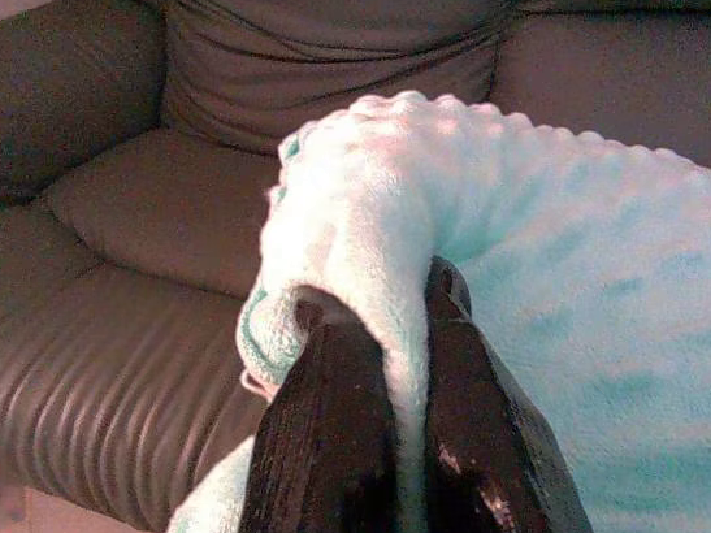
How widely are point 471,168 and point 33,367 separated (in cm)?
50.6

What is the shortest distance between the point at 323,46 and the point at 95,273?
1.375ft

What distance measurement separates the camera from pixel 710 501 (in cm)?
9.1

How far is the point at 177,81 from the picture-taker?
814mm

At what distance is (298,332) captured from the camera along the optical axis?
0.304ft

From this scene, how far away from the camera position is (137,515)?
18.62 inches

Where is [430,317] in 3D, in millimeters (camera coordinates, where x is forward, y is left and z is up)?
(78, -11, -8)

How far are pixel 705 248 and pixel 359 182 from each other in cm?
9.5

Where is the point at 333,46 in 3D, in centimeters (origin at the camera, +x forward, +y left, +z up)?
(71.4, 3.0, 30.2)

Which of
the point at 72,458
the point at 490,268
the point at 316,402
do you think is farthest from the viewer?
the point at 72,458

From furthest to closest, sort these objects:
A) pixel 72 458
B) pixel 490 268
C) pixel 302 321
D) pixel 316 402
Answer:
1. pixel 72 458
2. pixel 490 268
3. pixel 302 321
4. pixel 316 402

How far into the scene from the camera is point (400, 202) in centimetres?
9.9

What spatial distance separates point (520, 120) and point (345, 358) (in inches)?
4.29

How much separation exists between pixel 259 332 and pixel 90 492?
18.80 inches

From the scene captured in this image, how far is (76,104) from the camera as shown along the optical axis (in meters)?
0.720

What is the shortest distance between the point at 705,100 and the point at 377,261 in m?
0.716

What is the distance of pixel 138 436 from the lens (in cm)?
45.7

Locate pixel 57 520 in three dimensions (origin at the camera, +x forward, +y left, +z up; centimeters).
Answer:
(83.1, 47.5, -40.6)

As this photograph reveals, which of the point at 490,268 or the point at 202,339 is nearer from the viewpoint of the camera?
the point at 490,268

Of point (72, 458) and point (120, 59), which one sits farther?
point (120, 59)

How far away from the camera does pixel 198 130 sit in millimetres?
814

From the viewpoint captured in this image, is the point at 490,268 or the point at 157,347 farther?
the point at 157,347

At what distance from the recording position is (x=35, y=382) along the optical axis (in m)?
0.484
